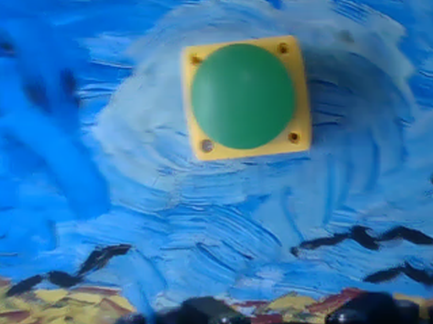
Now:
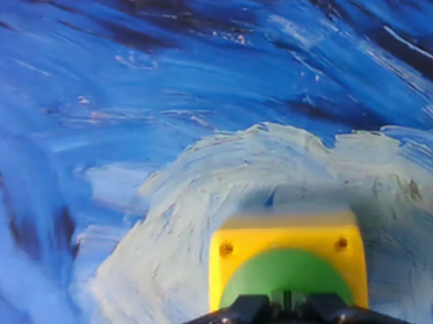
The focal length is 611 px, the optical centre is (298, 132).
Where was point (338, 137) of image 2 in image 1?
[283, 0]
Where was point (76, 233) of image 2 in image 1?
[79, 90]
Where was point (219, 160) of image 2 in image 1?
[189, 24]
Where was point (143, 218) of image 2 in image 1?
[131, 75]
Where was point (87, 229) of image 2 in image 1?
[87, 86]
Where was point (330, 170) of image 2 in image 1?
[279, 26]
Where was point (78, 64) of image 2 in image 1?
out of view
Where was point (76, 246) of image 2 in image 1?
[79, 99]
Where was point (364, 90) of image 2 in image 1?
out of view
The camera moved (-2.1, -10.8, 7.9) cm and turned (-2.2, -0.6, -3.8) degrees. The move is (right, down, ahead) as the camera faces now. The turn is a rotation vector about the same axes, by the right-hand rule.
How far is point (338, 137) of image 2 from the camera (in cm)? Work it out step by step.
Match in image 1: (283, 0)
Lens distortion: small
Without the rotation = (283, 0) rotated by (2.2, 0.6, 3.8) degrees = (299, -25)
Parallax in y = -25 − 137 = -162 px
Pixels from centre = -25 − 132 = -157 px
Depth = (focal length × move down − pixels from centre × move ahead) / parallax = (611 × (-10.8) − (-157) × 7.9) / (-162) = (-6598.8 − (-1240.3)) / (-162) = -5358.5 / (-162) = 33.1 cm
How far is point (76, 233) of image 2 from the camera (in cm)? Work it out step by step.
Match in image 1: (79, 90)
Lens distortion: small
Without the rotation = (79, 90) rotated by (2.2, 0.6, 3.8) degrees = (89, 52)
Parallax in y = 52 − 233 = -181 px
Pixels from centre = 52 − 132 = -80 px
Depth = (focal length × move down − pixels from centre × move ahead) / parallax = (611 × (-10.8) − (-80) × 7.9) / (-181) = (-6598.8 − (-632)) / (-181) = -5966.8 / (-181) = 33.0 cm
